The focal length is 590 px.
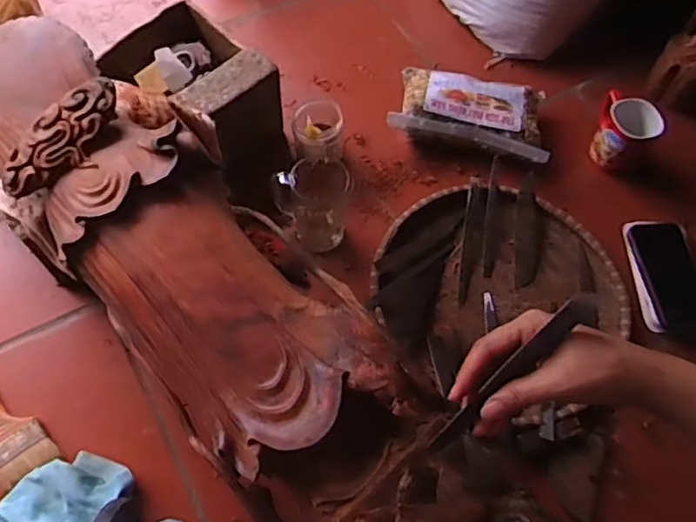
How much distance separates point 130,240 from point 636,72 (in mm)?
948

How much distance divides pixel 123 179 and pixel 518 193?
0.538m

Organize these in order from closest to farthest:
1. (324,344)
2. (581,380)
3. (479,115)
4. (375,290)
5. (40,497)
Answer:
(581,380) → (324,344) → (40,497) → (375,290) → (479,115)

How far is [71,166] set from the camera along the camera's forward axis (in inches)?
24.16

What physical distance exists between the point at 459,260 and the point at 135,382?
17.81 inches

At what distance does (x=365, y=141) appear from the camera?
92.3cm

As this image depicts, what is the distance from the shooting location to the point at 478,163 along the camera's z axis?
0.866m

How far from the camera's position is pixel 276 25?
1.027 metres

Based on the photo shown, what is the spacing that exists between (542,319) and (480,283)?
1.314ft

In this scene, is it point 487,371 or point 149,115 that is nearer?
point 487,371

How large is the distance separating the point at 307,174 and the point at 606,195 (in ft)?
1.506

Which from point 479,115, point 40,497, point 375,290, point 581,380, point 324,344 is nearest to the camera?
point 581,380

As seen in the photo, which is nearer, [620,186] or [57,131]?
[57,131]

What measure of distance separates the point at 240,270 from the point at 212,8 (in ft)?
2.112

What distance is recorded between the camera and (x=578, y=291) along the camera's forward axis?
0.817 meters

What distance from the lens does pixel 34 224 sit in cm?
66.3

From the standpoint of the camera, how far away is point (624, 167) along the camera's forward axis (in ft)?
2.980

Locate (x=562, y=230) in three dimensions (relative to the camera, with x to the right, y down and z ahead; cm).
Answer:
(30.8, -4.3, 85.1)

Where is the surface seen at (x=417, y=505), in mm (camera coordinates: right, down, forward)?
(57, 203, 492)

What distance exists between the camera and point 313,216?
2.606 ft

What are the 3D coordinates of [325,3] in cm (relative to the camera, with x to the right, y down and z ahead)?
(-3.9, -45.7, 105.5)

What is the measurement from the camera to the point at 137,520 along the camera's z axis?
64.8 centimetres
